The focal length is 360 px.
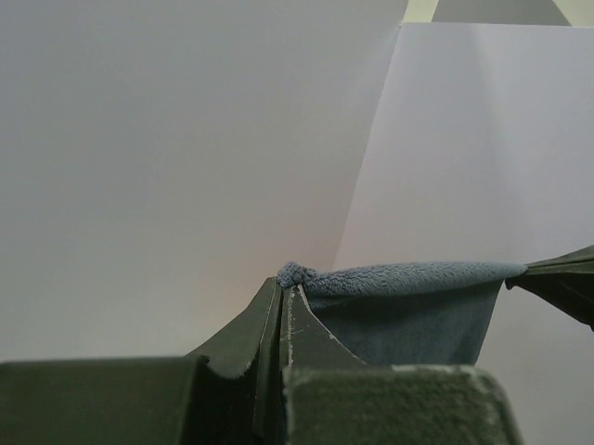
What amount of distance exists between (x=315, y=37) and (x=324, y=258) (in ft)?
2.054

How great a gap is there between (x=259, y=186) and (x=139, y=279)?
32.5 centimetres

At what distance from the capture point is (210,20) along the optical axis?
0.615m

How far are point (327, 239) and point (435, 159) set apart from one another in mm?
390

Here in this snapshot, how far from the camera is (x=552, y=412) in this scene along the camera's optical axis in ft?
2.502

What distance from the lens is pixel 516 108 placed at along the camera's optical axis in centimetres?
73.8

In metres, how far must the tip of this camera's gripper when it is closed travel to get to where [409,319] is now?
0.134

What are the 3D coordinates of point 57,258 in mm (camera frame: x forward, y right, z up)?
(619, -426, -57)

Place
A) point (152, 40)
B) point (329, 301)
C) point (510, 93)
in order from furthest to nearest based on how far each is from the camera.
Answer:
point (510, 93), point (152, 40), point (329, 301)

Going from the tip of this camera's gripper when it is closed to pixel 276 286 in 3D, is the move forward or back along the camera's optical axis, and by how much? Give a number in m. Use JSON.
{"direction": "back", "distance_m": 0.019}

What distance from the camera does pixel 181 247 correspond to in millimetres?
773

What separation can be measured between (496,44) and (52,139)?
2.782 ft

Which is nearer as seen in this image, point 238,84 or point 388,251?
point 238,84

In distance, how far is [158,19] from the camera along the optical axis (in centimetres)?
56.4

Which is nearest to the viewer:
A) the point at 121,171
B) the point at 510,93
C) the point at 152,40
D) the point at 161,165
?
the point at 152,40

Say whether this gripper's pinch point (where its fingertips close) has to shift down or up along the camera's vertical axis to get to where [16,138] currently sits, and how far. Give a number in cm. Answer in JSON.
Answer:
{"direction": "up", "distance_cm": 14.9}

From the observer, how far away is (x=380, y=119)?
983mm

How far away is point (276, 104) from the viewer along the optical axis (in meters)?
0.773

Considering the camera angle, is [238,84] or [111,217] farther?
[238,84]

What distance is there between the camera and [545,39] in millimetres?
684

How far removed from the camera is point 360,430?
0.096 feet

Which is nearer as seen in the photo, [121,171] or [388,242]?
[121,171]

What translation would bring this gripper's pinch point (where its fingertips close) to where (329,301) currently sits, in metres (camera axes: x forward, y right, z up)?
(0.021, 0.020, -0.011)

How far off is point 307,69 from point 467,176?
1.434 feet

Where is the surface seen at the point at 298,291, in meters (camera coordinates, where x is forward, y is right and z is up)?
(0.123, -0.002, -0.022)

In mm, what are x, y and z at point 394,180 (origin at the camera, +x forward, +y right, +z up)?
(978, 248, 122)

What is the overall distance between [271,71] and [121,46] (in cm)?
28.5
